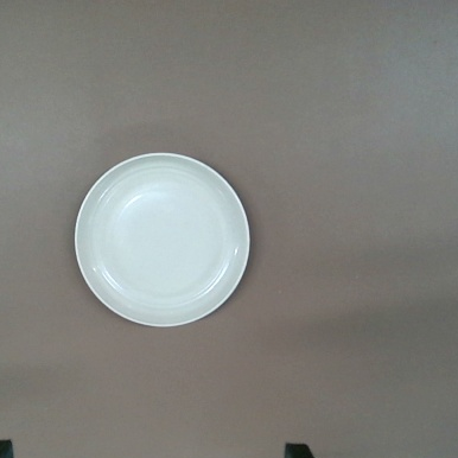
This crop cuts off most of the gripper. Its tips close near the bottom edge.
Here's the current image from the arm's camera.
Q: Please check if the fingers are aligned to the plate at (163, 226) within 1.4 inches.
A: no
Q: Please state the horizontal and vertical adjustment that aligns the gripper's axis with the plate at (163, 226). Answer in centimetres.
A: You'd move 0.9 centimetres to the left and 8.6 centimetres up.
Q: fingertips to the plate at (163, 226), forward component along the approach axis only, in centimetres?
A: 38.5 centimetres or so.
